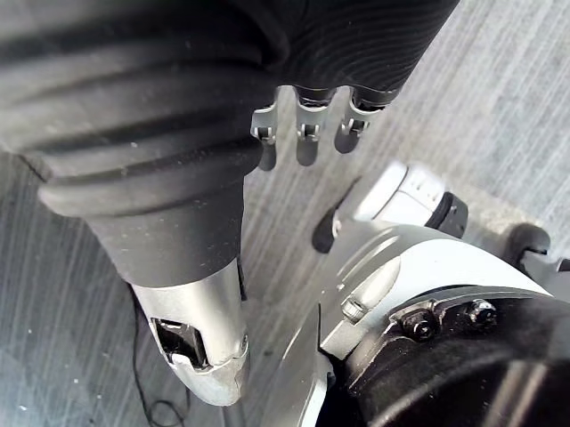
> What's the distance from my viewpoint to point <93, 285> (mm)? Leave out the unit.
781
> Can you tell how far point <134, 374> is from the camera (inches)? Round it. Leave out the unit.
31
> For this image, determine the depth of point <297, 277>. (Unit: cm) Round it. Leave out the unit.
63
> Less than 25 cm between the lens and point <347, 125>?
Yes
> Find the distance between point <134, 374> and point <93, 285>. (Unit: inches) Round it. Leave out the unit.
11
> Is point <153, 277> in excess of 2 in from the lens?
Yes
